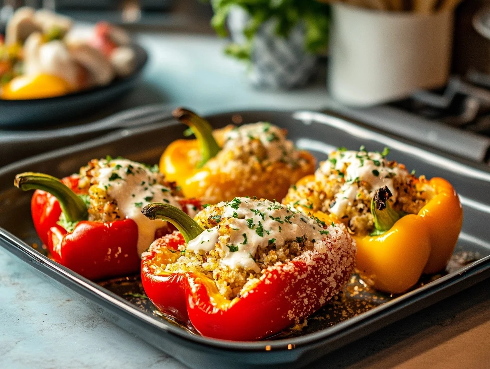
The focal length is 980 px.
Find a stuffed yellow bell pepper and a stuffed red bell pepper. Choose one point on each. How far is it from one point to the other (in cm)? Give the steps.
Stuffed yellow bell pepper: pixel (385, 214), depth ≈ 51.9 cm
Stuffed red bell pepper: pixel (245, 267), depth ≈ 48.1 cm
Offset in the image plane ≈ 7.8 cm
Depth offset = 51.9 − 48.1 = 3.8 cm
Distance = √(offset in the image plane² + depth offset²) = √(7.8² + 3.8²) = 8.7 cm
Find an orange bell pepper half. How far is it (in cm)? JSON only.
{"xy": [217, 179], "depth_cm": 58.5}
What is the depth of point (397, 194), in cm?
53.1
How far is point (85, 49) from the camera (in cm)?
77.8
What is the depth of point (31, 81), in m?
0.77
